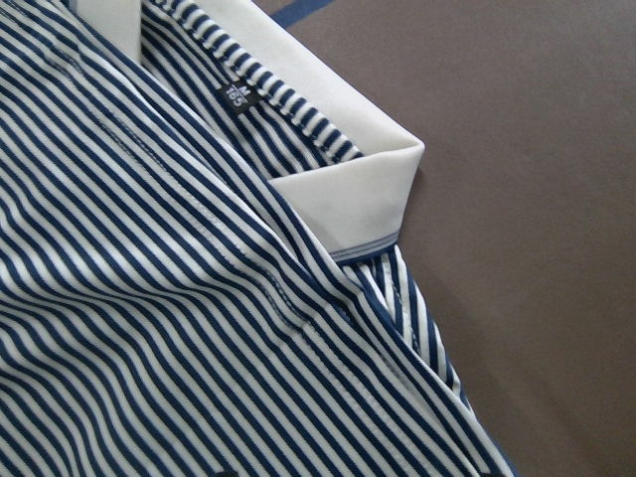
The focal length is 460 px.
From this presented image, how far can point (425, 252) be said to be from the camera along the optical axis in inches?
7.42

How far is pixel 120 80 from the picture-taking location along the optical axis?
0.199 meters

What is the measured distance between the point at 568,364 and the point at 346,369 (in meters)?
0.086

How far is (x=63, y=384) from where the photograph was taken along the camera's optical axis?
19.0cm

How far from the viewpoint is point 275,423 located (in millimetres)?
177

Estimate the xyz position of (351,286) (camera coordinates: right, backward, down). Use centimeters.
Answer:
(1.2, -17.6, 1.9)

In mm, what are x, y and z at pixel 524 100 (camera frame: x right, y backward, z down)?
(88, -196, -58)

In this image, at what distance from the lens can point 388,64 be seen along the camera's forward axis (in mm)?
204

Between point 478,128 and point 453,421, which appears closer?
point 453,421

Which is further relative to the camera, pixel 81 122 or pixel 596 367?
pixel 81 122

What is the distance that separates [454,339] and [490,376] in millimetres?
19

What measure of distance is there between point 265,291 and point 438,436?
84mm

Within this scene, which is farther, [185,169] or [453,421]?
[185,169]

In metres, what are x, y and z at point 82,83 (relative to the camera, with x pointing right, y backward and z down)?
(-0.104, -0.202, -0.068)

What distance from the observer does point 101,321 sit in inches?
7.40

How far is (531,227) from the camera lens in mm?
187

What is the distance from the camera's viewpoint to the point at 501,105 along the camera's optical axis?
0.645 feet

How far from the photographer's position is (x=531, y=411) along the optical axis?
0.175 metres

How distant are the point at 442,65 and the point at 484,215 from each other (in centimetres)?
6.9

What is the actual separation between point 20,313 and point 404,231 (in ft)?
0.533

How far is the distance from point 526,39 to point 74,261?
213 mm
